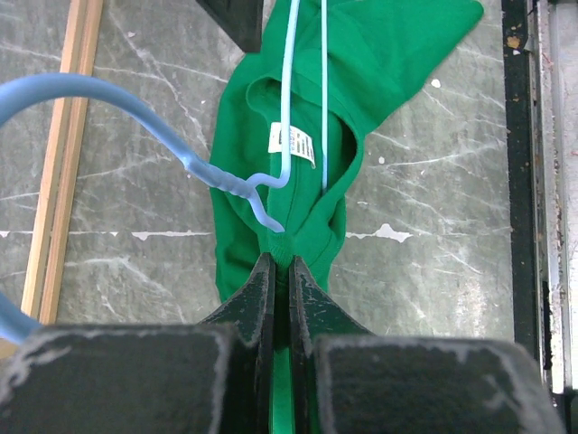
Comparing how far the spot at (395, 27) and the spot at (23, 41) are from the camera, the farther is the spot at (23, 41).
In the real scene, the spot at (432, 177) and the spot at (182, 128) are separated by 29.9cm, point to point.
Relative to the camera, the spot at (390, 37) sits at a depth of 37.3cm.
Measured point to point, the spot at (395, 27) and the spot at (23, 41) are 48.8cm apart.
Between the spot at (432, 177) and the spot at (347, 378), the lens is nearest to the spot at (347, 378).
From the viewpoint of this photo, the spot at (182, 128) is 43.4cm away.
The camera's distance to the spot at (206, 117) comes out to 43.1cm.
